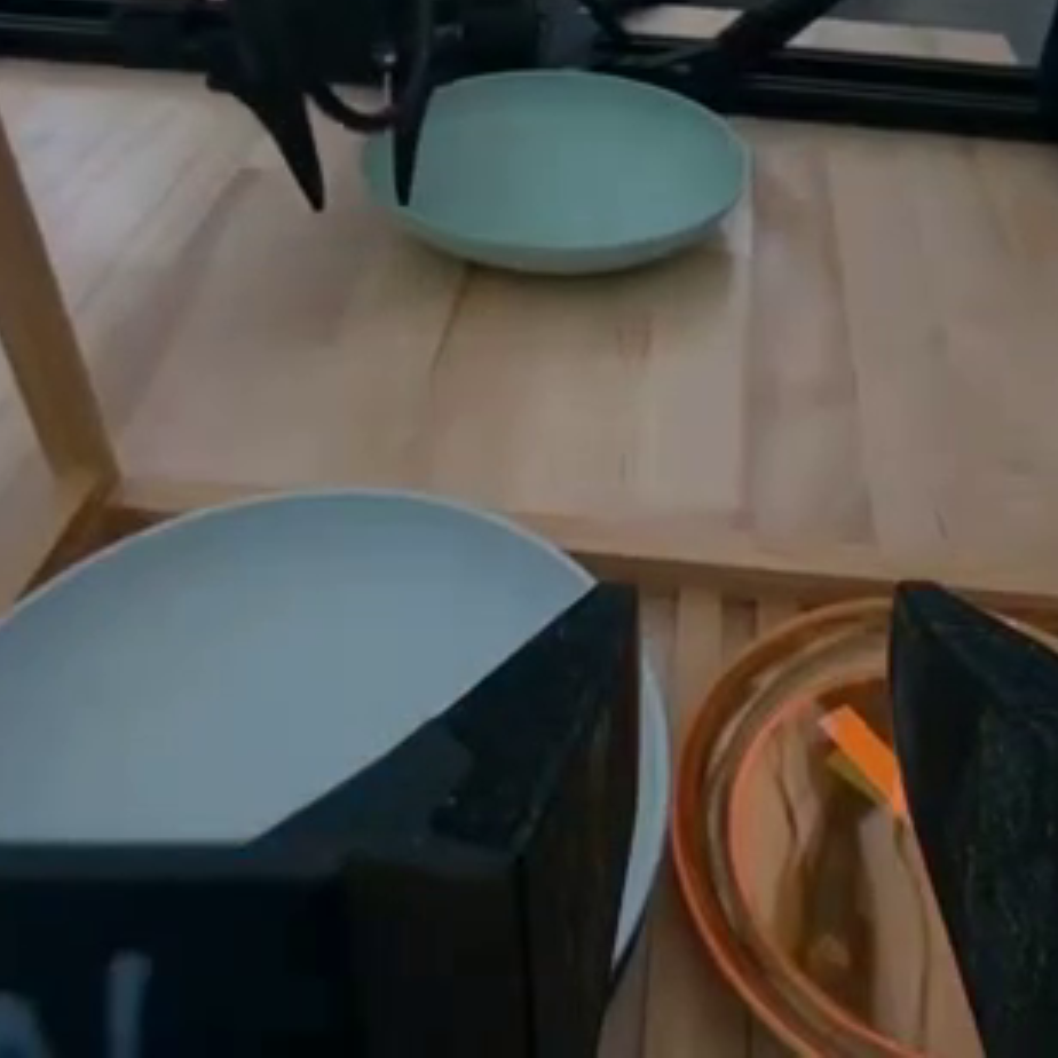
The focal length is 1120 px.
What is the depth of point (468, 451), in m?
0.442
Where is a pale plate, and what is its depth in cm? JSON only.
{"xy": [242, 650], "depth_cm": 32.8}
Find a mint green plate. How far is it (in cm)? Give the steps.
Position in the image: (578, 170)
Edges: (365, 173), (747, 173)
Size in pixels = 747 − 365 = 382 px
Physical size ≈ 19.6 cm
Depth = focal length × physical size / size in pixels = 1120 × 19.6 / 382 = 57.5 cm
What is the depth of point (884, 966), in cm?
29.1
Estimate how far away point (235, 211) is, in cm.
56.7
